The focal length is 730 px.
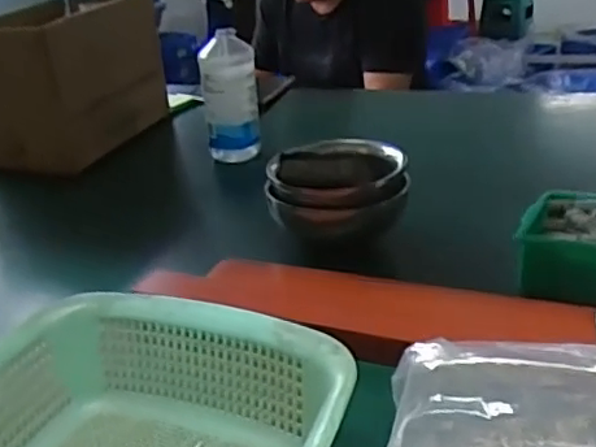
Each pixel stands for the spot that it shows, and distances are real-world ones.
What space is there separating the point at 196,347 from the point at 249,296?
0.573ft

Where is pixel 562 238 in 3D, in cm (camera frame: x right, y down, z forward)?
(19.7, 1.2, 57.5)

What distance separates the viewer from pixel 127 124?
3.150 feet

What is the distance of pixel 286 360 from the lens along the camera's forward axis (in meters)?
0.420

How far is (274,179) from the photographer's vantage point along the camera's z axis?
2.183 ft

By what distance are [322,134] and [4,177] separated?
0.858 metres

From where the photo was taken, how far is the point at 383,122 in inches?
61.05

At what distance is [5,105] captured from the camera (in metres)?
0.844

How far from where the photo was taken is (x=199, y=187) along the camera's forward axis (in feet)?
3.699

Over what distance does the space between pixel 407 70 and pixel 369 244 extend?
103.5 centimetres

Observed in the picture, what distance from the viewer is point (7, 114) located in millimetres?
847

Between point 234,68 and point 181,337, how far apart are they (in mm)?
483

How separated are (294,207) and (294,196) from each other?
16 millimetres

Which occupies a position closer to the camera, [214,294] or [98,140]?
[214,294]

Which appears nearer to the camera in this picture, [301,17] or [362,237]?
[362,237]

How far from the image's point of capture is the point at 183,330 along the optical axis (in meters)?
0.449

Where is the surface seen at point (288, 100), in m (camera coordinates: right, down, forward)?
(-0.025, -0.290, 1.751)

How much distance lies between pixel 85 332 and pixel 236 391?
0.106 metres

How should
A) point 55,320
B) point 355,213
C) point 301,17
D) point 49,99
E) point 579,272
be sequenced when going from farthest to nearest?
point 301,17
point 49,99
point 355,213
point 579,272
point 55,320

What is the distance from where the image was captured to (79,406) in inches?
17.96

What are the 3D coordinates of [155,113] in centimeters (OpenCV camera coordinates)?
(-20.2, -15.5, 102.1)

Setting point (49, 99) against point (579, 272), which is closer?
point (579, 272)

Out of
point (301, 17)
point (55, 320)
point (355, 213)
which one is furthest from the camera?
point (301, 17)
